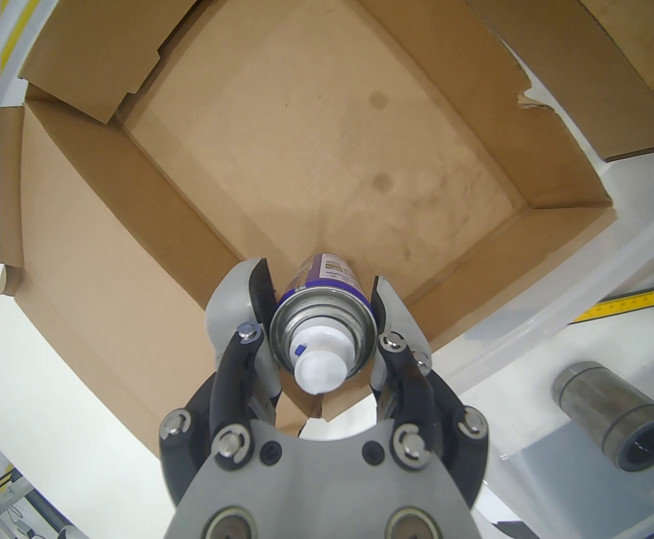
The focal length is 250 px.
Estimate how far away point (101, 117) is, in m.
0.18
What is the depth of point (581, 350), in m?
0.19
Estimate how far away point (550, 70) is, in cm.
14.8
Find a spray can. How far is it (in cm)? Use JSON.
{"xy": [323, 328], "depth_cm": 9.2}
